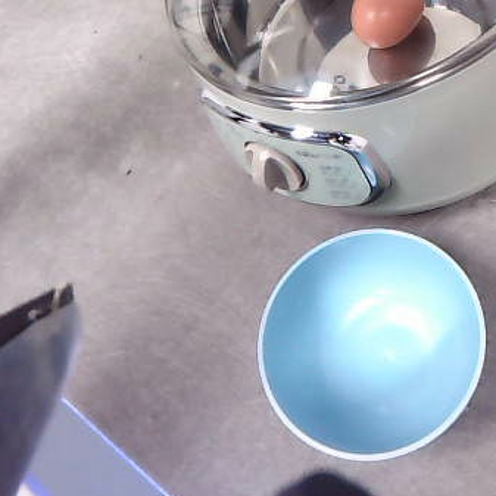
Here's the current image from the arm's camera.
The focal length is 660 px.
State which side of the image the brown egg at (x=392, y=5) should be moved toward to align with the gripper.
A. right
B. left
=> B
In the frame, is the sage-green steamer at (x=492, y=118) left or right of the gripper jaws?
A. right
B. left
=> A
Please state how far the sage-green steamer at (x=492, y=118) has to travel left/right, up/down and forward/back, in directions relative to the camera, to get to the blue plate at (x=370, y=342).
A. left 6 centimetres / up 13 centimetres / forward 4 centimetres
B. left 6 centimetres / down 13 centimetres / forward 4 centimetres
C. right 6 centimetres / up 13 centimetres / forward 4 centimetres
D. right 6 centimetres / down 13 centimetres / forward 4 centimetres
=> B
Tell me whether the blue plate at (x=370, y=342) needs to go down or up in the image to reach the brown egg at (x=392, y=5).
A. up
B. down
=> A
